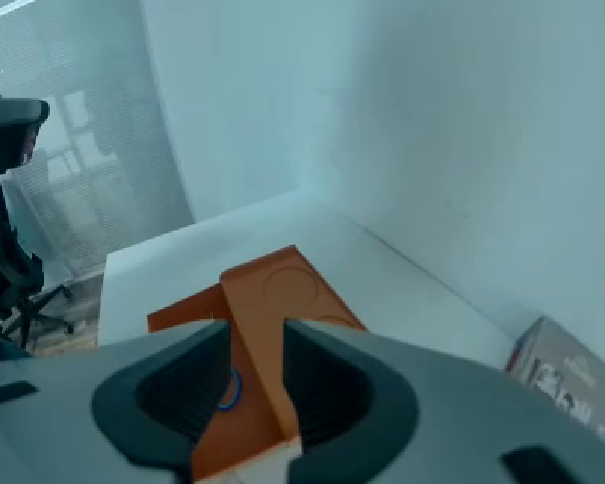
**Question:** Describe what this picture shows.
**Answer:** A gripper's two dark fingers reach toward an open orange-brown box with a blue ring-shaped item inside, on a white table with a printed box at the right and an office chair at the left.

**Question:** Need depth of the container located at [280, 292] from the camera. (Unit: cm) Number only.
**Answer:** 33

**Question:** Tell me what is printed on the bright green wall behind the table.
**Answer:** The wall behind the table isn't bright green; it's a plain, pale wall with nothing printed on it.

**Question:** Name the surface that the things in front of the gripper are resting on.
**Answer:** A white table against a wall

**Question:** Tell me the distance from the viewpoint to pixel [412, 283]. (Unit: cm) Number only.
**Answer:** 42

